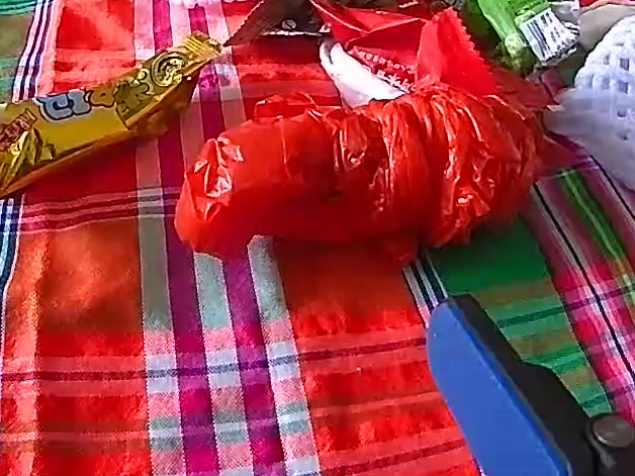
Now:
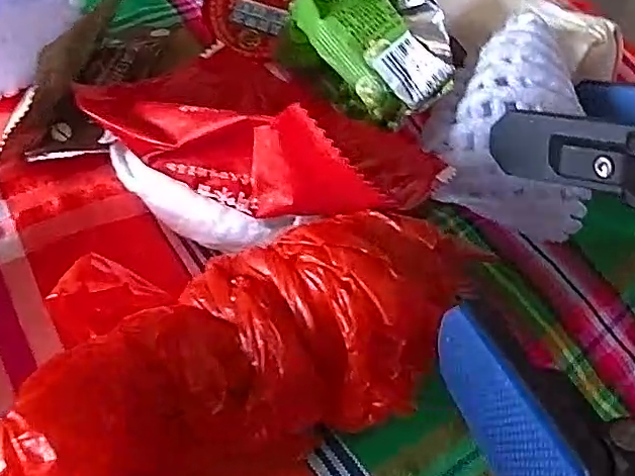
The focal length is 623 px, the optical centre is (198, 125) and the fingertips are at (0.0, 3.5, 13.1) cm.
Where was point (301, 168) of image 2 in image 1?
[450, 58]
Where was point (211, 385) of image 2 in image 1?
[356, 148]
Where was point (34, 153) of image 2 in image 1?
[267, 31]
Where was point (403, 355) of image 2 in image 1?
[487, 167]
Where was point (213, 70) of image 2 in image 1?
[406, 14]
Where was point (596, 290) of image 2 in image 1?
out of view
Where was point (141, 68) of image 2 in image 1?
[354, 2]
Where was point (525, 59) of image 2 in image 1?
out of view
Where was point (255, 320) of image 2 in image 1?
[395, 120]
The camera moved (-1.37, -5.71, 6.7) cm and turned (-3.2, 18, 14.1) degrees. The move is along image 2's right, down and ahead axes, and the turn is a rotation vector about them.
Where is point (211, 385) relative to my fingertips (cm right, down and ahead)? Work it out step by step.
In image 1: (356, 148)
Lens distortion: noticeable, but triangulation still works here
With the camera's turn undone = (356, 148) rotated by (3.2, -18, -14.1) degrees = (155, 99)
Parallax in y = 99 - 385 = -286 px
Pixels from centre = 99 - 125 = -26 px
Depth = (focal length * move down - pixels from centre * move ahead) / parallax = (623 * (-5.71) - (-26) * 6.7) / (-286) = (-3557.33 - (-174.2)) / (-286) = -3383.13 / (-286) = 11.8 cm
Right of the camera ~ 0.3 cm
Down from the camera ~ 5.3 cm
From the fingertips = (right, down, depth) - fingertips = (0.3, 5.3, 11.8) - (0.0, 3.5, 13.1) = (0.3, 1.8, -1.3) cm
Would closing now pinch that exact spot? maybe
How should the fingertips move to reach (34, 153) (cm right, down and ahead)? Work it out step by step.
In image 1: (267, 31)
Lens distortion: small
With the camera's turn undone = (267, 31) rotated by (3.2, -18, -14.1) degrees = (40, 3)
Parallax in y = 3 - 153 = -150 px
Pixels from centre = 3 - 125 = -122 px
Depth = (focal length * move down - pixels from centre * move ahead) / parallax = (623 * (-5.71) - (-122) * 6.7) / (-150) = (-3557.33 - (-817.4)) / (-150) = -2739.93 / (-150) = 18.3 cm
Right of the camera = (x - centre x) * depth / focal length = (34 - 198) * 18.3 / 623 = -4.8 cm
Down from the camera = (y - centre y) * depth / focal length = (153 - 125) * 18.3 / 623 = 0.8 cm
From the fingertips = (right, down, depth) - fingertips = (-4.8, 0.8, 18.3) - (0.0, 3.5, 13.1) = (-4.8, -2.7, 5.2) cm
Would closing now pinch that exact spot? no
